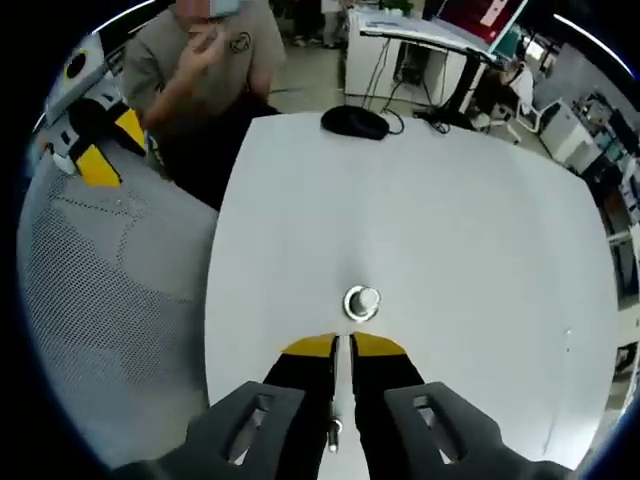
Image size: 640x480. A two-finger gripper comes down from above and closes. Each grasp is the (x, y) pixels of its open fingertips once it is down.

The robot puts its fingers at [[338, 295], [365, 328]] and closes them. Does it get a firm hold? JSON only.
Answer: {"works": false, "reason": "slips"}

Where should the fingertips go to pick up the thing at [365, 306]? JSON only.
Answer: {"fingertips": [[352, 286], [377, 319]]}

